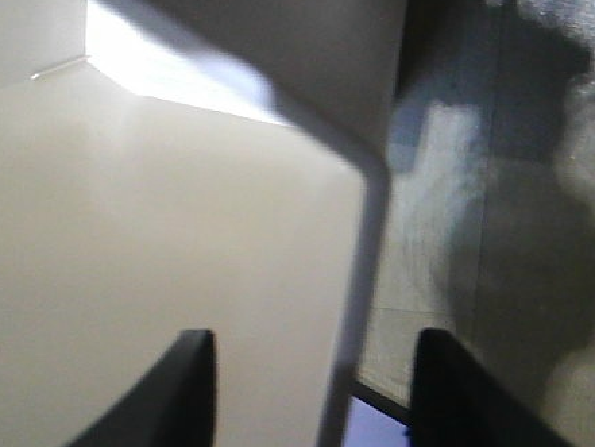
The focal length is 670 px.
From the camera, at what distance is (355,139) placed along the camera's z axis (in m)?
0.142

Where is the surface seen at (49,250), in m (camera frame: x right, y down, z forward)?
(-0.119, 0.013, 0.326)

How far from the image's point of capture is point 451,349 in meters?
0.108

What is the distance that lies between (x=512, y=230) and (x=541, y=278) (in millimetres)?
60

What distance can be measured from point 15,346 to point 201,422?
0.653ft

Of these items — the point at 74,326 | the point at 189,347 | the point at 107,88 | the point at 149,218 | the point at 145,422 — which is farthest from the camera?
the point at 107,88

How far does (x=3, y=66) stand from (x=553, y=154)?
1.524 ft

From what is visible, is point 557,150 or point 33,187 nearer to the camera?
point 33,187

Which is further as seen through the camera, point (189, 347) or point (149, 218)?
point (149, 218)

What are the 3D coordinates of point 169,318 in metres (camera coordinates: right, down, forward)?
(-0.059, 0.044, 0.313)

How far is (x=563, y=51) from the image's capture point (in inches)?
22.87

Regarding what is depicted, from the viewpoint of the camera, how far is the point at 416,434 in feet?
0.369

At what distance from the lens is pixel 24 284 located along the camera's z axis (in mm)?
303

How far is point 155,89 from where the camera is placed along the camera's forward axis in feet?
1.876

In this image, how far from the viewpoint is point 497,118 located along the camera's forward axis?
0.608 m

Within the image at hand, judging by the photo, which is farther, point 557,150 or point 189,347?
point 557,150

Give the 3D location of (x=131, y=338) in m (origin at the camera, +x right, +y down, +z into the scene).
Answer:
(-0.073, 0.050, 0.299)

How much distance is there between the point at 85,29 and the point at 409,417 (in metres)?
0.556

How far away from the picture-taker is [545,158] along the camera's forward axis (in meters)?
0.614

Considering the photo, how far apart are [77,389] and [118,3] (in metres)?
0.177

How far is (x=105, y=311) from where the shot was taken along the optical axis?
0.306 m

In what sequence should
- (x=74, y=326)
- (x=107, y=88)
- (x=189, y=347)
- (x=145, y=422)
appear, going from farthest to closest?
(x=107, y=88) > (x=74, y=326) > (x=189, y=347) > (x=145, y=422)

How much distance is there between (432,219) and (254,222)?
0.320 m
